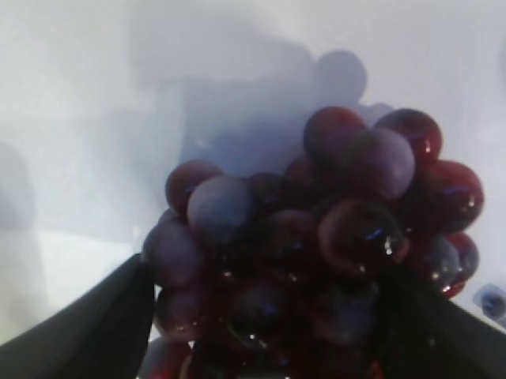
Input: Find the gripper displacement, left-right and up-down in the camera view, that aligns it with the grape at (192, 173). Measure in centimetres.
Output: 2.0 cm to the left, 3.3 cm up
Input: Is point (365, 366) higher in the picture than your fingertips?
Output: no
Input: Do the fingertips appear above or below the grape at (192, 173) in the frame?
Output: below
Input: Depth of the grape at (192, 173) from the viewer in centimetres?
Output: 11.5 cm
